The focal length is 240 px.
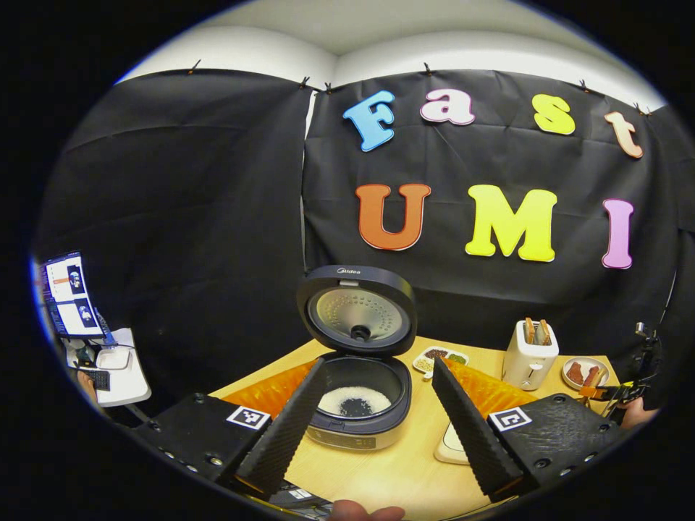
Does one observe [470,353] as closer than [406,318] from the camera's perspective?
No

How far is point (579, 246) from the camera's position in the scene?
0.483m

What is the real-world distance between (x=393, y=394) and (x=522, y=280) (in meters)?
0.623

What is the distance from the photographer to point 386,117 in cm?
80.1

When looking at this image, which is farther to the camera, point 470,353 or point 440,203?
point 440,203

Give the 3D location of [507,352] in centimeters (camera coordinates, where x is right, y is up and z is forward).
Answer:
(45.9, -31.6, 51.0)

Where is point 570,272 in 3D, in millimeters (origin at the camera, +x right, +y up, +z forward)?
(751, -45, 512)

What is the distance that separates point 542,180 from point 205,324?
1.424 m

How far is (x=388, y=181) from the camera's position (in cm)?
85.5

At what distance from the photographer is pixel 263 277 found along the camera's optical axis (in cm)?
96.7

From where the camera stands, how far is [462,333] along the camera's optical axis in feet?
2.537

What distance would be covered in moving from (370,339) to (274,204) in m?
0.779

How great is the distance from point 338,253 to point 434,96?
0.883 metres

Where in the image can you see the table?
(391,470)

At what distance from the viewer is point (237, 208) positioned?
2.785 feet

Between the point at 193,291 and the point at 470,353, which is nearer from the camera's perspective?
the point at 470,353

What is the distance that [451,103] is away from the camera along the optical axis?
639 mm

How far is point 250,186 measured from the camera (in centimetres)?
86.4
